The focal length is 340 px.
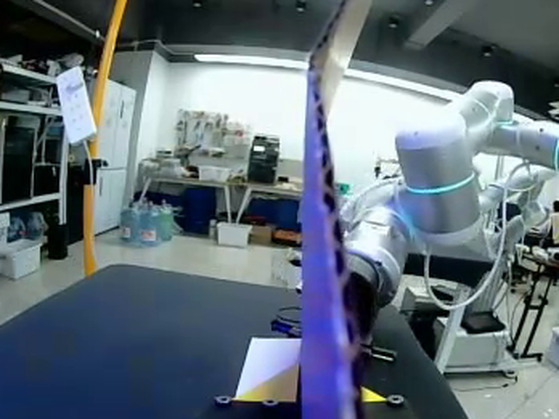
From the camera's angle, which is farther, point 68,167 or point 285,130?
point 285,130

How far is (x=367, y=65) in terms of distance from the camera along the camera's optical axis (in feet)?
14.226

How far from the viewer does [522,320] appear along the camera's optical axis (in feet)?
5.445

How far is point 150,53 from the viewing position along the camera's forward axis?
425.7cm

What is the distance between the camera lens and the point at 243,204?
446.0 centimetres

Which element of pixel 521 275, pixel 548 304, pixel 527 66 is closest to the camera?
pixel 548 304

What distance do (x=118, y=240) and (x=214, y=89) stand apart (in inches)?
102.45

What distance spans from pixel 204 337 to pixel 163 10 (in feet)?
17.383

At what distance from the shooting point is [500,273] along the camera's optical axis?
171.1cm

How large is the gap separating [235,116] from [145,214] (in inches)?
81.69

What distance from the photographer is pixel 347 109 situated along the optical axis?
186.53 inches

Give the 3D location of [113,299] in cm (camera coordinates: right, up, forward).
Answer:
(-31.1, -15.7, 55.8)

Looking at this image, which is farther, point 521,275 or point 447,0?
point 521,275

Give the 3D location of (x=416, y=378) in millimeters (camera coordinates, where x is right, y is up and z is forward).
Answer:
(192, -237, 408)

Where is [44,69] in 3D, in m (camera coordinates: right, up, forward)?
(-2.308, 1.416, 2.518)

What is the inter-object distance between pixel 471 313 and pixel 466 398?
520mm

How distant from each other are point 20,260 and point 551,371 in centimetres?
412.7

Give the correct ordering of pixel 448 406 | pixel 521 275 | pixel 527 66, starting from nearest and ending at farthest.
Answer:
pixel 448 406, pixel 521 275, pixel 527 66

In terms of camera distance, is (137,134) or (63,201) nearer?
(63,201)

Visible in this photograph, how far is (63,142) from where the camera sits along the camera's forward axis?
303.9 centimetres

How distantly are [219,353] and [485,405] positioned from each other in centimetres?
163.3

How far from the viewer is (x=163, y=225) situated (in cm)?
374.5

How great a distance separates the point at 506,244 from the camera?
165.8 centimetres
